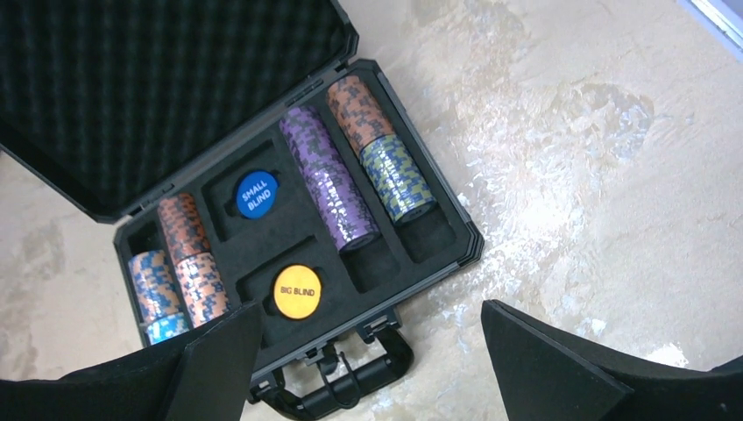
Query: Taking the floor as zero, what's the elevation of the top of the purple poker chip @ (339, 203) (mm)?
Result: 70 millimeters
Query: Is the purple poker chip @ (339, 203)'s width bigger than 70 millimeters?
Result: No
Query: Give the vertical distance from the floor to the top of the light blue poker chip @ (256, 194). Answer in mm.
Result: 37 millimeters
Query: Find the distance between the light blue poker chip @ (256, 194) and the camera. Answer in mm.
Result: 379 millimeters
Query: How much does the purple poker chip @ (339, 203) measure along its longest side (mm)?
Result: 139 millimeters
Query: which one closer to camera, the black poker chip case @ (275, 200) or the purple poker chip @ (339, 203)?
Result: The purple poker chip
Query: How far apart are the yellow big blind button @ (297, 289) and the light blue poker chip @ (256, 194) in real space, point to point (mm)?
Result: 106 millimeters
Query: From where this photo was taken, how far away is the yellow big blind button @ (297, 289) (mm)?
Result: 348 millimeters
